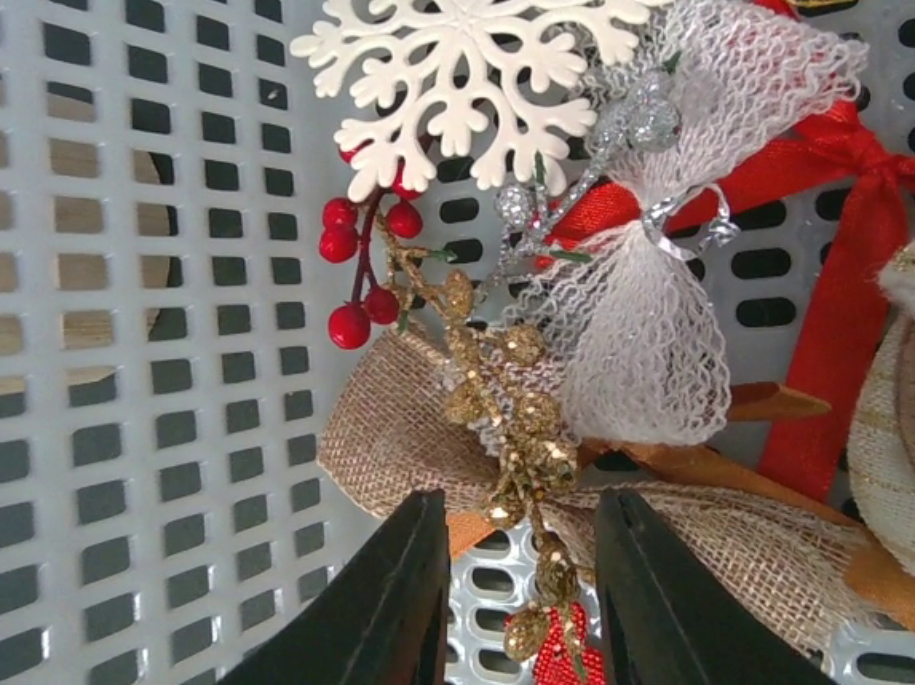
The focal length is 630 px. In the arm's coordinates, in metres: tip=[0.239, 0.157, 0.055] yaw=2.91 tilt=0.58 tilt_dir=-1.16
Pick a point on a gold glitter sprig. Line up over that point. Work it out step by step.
Gold glitter sprig: pixel (503, 415)
Spot straight below the gripper: (570, 478)
Error right in the image ~ -0.013 m
Error up in the image ~ 0.011 m
Image right, in the arm's axes = (cos(yaw), sin(yaw)) = (cos(2.91), sin(2.91)) = (-0.973, 0.230)
Image up, in the arm's axes = (-sin(yaw), cos(yaw)) = (-0.230, -0.973)
Move = error right * image right + error up * image up = -0.013 * (-0.973, 0.230) + 0.011 * (-0.230, -0.973) = (0.010, -0.014) m
New position = tip + move = (0.239, 0.157) + (0.010, -0.014) = (0.249, 0.143) m
Distance to move = sqrt(0.010**2 + (-0.014)**2) = 0.017 m
Lined up before the move (within 0.02 m)? 0.017 < 0.02, so yes
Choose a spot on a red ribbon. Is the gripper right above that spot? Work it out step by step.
Red ribbon: pixel (847, 286)
Spot straight below the gripper: (570, 478)
Error right in the image ~ 0.048 m
Error up in the image ~ 0.036 m
Image right, in the arm's axes = (cos(yaw), sin(yaw)) = (cos(2.91), sin(2.91)) = (-0.973, 0.230)
Image up, in the arm's axes = (-sin(yaw), cos(yaw)) = (-0.230, -0.973)
Move = error right * image right + error up * image up = 0.048 * (-0.973, 0.230) + 0.036 * (-0.230, -0.973) = (-0.055, -0.024) m
New position = tip + move = (0.239, 0.157) + (-0.055, -0.024) = (0.184, 0.133) m
Distance to move = sqrt((-0.055)**2 + (-0.024)**2) = 0.060 m
Lined up (within 0.02 m)? 0.060 >= 0.02, so no
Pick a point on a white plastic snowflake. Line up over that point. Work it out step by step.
White plastic snowflake: pixel (481, 39)
Spot straight below the gripper: (570, 478)
Error right in the image ~ -0.020 m
Error up in the image ~ 0.089 m
Image right, in the arm's axes = (cos(yaw), sin(yaw)) = (cos(2.91), sin(2.91)) = (-0.973, 0.230)
Image up, in the arm's axes = (-sin(yaw), cos(yaw)) = (-0.230, -0.973)
Move = error right * image right + error up * image up = -0.020 * (-0.973, 0.230) + 0.089 * (-0.230, -0.973) = (-0.001, -0.091) m
New position = tip + move = (0.239, 0.157) + (-0.001, -0.091) = (0.238, 0.066) m
Distance to move = sqrt((-0.001)**2 + (-0.091)**2) = 0.091 m
Lined up before the move (within 0.02 m)? 0.091 >= 0.02, so no
